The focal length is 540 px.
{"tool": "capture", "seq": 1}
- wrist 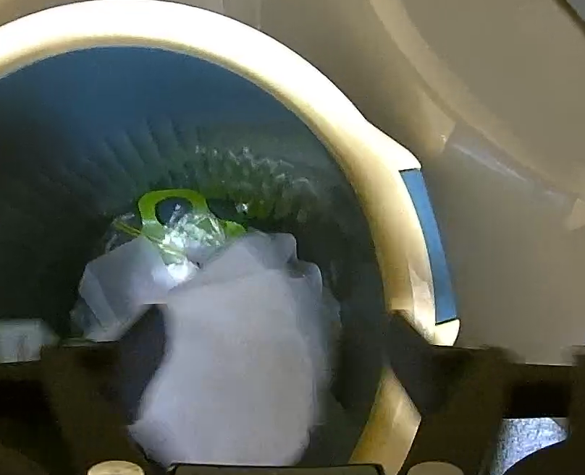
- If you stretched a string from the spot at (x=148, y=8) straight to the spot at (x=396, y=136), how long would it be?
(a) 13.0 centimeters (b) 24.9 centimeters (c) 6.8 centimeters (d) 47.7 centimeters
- a
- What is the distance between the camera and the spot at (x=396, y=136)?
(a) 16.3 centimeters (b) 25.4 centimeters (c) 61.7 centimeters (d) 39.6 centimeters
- b
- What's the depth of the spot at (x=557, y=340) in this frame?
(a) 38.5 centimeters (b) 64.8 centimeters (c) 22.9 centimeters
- c
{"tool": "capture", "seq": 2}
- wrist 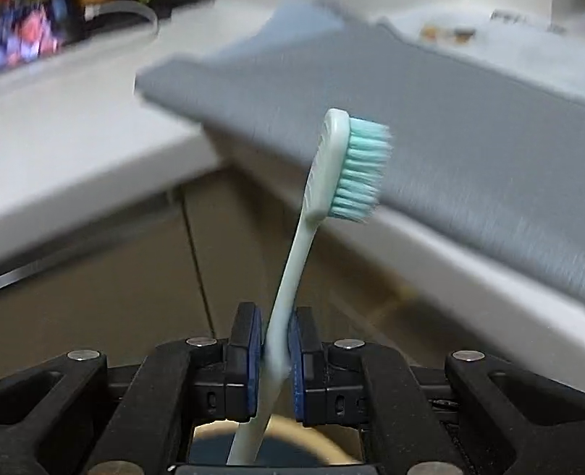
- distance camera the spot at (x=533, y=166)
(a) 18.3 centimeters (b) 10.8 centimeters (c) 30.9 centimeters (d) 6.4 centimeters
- c
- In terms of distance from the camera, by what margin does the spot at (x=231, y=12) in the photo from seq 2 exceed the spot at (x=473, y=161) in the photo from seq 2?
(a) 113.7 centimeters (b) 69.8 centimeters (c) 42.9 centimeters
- c
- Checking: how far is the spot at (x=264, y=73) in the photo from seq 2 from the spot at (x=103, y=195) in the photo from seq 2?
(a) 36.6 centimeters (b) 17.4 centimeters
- b
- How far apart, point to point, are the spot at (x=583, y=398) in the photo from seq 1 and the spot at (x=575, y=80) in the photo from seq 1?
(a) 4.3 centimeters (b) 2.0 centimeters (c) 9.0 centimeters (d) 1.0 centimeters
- c
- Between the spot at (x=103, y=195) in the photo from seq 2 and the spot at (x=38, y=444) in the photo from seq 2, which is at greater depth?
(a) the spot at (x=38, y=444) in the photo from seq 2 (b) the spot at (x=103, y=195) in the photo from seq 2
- b
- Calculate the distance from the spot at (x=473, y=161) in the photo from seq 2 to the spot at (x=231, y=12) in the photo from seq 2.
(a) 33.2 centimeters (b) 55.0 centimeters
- b
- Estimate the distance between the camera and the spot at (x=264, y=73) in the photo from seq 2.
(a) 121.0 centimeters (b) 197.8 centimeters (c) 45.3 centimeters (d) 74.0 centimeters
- c
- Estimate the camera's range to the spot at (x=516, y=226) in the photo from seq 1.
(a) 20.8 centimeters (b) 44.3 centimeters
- a
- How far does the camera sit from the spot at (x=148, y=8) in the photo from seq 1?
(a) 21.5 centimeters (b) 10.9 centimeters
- a
